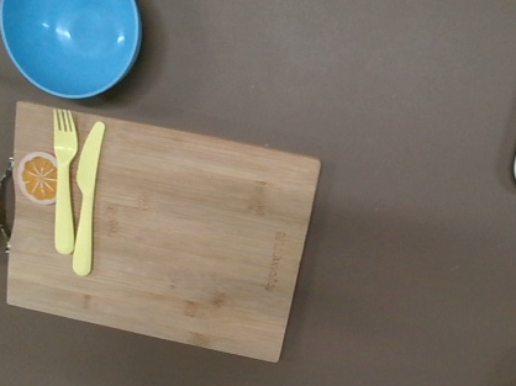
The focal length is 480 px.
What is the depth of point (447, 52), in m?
0.473
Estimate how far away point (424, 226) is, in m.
0.514
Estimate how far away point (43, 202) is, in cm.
52.9
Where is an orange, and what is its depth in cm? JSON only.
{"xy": [36, 173], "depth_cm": 52.2}
